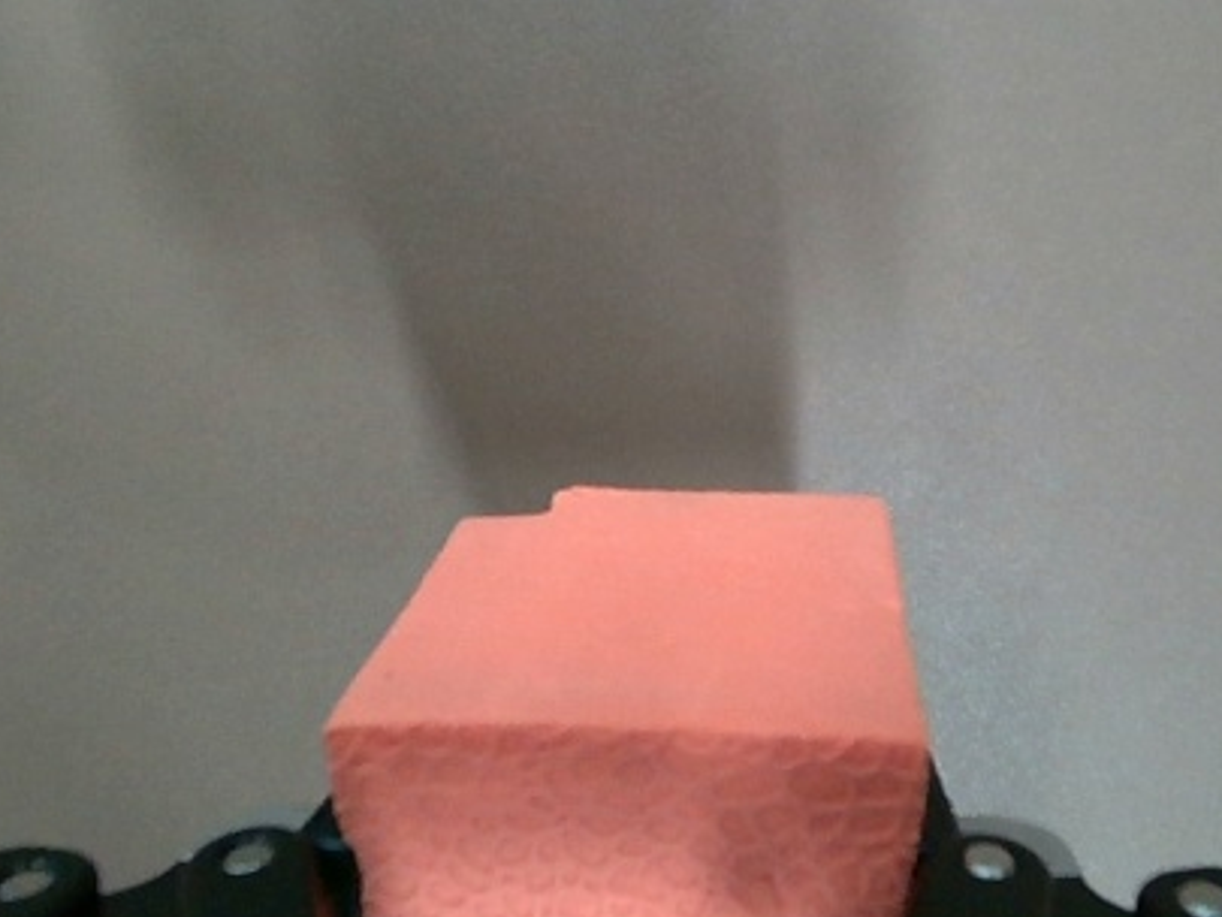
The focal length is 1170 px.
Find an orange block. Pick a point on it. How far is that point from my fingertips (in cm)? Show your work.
Where the fingertips would meet: pixel (660, 789), depth ~ 16.4 cm
Orange block: pixel (626, 749), depth ~ 11.3 cm
Forward = object depth - fingertip depth = 11.3 - 16.4 = -5.1 cm
Right of the fingertips ~ 0.0 cm
Down from the fingertips ~ -2.3 cm
Distance = sqrt(forward**2 + right**2 + down**2) = sqrt((-5.1)**2 + 0.0**2 + (-2.3)**2) = 5.6 cm
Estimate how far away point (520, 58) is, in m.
0.215
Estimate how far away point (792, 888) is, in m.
0.117
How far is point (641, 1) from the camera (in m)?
0.212
